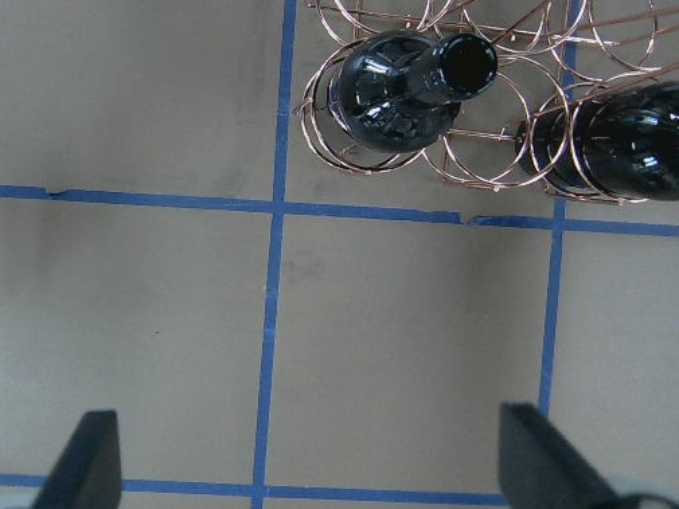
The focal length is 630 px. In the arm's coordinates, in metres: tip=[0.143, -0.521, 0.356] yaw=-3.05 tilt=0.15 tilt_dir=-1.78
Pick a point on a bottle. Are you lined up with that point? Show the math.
Bottle: pixel (400, 89)
Going straight down, the gripper lands at: (256, 273)
Offset right in the picture ≈ 0.071 m
Offset up in the picture ≈ 0.114 m
Picture right, in the arm's axes = (cos(yaw), sin(yaw)) = (cos(-3.05), sin(-3.05)) = (-0.996, -0.091)
Picture up, in the arm's axes = (-sin(yaw), cos(yaw)) = (0.091, -0.996)
Move = offset right × picture right + offset up × picture up = 0.071 × (-0.996, -0.091) + 0.114 × (0.091, -0.996) = (-0.060, -0.120) m
New position = tip + move = (0.143, -0.521) + (-0.060, -0.120) = (0.083, -0.641) m
Distance to move = √((-0.060)² + (-0.120)²) = 0.134 m
Lined up (within 0.02 m)? 0.134 ≥ 0.02, so no
